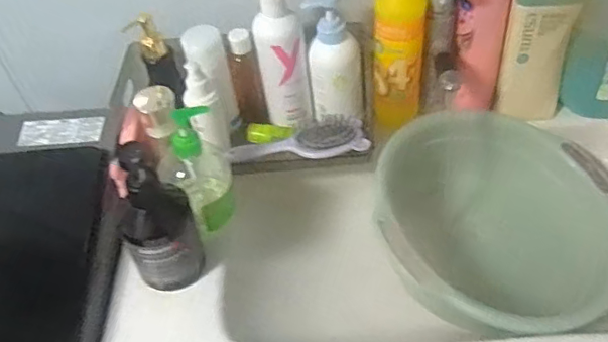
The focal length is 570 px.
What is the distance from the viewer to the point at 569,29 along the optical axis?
658 millimetres

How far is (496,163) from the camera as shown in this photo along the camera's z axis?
2.472 ft

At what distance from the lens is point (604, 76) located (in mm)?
682

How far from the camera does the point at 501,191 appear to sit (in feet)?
2.447

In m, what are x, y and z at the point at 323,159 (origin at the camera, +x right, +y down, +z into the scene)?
(0.025, -0.014, 0.724)

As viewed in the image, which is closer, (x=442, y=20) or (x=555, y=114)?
(x=442, y=20)

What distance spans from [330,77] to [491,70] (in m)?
0.207

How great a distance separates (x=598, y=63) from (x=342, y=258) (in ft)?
1.322

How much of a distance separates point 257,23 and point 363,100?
0.560 feet

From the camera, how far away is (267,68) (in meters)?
0.707

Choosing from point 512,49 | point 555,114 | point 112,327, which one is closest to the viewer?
point 112,327

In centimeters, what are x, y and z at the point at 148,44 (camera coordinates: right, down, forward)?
(-18.8, -15.3, 69.0)

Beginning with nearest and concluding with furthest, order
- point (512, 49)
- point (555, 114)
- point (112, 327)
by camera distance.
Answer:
1. point (112, 327)
2. point (512, 49)
3. point (555, 114)

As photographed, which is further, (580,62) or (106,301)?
(580,62)

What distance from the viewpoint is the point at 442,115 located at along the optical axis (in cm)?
71.0

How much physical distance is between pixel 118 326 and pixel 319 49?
1.299ft

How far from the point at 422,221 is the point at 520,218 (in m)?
0.125

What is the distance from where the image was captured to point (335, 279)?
0.724 metres

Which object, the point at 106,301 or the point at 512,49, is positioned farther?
the point at 512,49

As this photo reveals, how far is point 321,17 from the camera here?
676 mm

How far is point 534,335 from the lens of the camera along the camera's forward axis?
0.597 m

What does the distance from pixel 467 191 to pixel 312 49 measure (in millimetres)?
282

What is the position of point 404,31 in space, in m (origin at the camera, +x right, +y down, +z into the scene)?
(0.120, -0.166, 0.671)
